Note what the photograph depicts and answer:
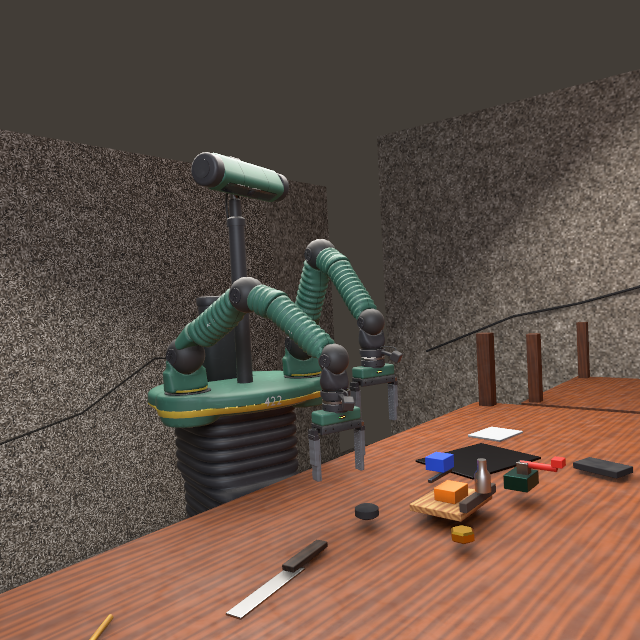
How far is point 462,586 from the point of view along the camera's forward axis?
1.062 metres

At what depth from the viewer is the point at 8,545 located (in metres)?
2.950

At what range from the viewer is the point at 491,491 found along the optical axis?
138.1 centimetres

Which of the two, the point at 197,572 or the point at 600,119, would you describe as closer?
the point at 197,572

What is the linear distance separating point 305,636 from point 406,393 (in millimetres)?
3526

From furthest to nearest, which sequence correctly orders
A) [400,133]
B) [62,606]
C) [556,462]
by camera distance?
[400,133] → [556,462] → [62,606]

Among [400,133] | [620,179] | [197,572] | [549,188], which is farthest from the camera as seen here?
[400,133]

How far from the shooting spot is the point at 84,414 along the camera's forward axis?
3272mm

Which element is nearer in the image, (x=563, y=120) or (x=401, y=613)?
(x=401, y=613)

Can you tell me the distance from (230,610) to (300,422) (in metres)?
3.671

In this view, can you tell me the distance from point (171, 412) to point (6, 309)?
180.6 cm

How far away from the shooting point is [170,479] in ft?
12.163

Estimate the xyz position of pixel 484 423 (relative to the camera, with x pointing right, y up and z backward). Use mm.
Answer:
(651, -409, -2324)

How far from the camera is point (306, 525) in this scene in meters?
1.384

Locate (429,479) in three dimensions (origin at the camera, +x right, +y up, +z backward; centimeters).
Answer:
(29.2, -42.5, -156.4)

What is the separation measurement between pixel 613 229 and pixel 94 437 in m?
3.216

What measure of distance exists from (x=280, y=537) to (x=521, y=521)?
0.550 metres

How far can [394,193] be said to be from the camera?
4346mm

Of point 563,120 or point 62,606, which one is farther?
point 563,120

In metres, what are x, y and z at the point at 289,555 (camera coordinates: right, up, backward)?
(-0.064, -0.492, -1.228)

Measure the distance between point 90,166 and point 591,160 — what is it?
2.910 m

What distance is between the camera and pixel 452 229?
4.071 meters

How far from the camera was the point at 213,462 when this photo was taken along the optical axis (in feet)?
5.653
